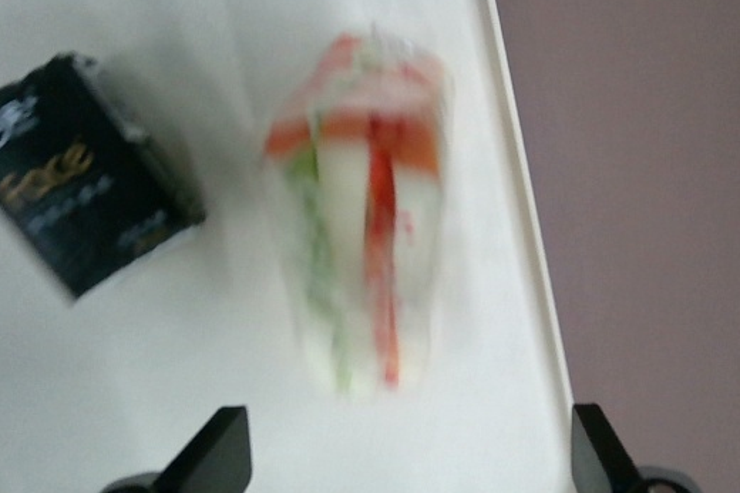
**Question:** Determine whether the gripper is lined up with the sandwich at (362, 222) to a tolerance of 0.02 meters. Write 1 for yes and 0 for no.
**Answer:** 0

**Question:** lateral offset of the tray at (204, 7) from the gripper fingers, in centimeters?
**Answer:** 9.1 centimeters to the left, more or less.

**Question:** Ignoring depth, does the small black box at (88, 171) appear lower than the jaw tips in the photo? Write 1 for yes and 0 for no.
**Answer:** 0.

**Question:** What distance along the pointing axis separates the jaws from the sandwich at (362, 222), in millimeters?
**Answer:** Looks like 55 millimeters.

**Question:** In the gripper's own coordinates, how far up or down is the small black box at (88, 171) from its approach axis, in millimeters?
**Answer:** The up/down move of the end effector in its own frame that lines it up with the small black box at (88, 171) is 66 millimeters up.

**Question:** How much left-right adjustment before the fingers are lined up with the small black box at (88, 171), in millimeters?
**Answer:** For the small black box at (88, 171): 120 millimeters to the left.

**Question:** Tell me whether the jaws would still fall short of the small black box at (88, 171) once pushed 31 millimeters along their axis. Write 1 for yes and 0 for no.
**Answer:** 1

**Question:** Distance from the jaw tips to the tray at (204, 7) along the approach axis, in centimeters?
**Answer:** About 8.4 centimeters along the axis.

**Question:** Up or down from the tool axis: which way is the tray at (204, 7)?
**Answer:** To aim directly at the tray at (204, 7), the end effector must shift, in its own frame, up.

